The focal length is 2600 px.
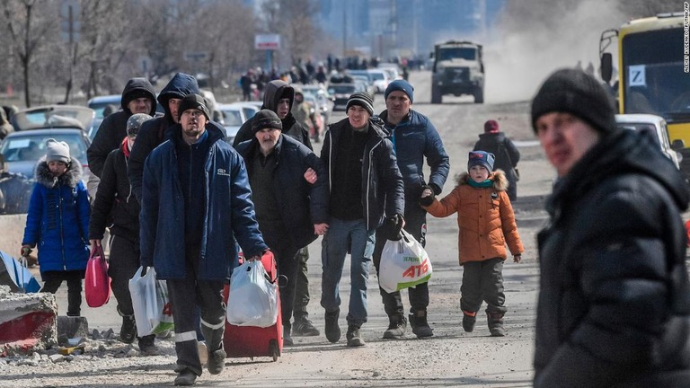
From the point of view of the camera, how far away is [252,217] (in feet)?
49.2

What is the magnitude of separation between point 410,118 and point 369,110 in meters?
1.17

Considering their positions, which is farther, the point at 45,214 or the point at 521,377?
the point at 45,214

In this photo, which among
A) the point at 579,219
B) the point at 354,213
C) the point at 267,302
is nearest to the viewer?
the point at 579,219

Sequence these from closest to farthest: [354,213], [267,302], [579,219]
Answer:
[579,219] < [267,302] < [354,213]

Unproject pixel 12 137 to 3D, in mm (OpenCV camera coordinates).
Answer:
(-5386, -909, 42125)

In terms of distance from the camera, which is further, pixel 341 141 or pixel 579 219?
pixel 341 141

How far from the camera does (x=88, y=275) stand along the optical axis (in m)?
17.2

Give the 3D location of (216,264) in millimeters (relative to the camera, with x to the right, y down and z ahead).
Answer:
(-731, 400, 14758)

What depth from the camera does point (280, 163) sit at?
58.9 ft

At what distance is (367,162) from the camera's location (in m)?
18.0

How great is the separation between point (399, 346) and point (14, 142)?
80.0ft

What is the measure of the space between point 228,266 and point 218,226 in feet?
0.95

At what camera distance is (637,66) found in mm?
44219

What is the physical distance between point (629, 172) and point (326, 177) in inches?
468

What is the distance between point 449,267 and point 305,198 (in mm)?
11200

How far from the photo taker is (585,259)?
612 centimetres

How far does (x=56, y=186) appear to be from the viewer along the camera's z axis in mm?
19516

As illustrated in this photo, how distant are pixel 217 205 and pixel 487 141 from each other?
730 inches

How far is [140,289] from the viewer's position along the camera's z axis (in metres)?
15.2

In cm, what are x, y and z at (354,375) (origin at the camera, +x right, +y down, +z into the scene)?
(6, 111, 1591)

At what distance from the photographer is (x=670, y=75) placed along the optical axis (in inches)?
1709

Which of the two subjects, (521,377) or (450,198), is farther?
(450,198)
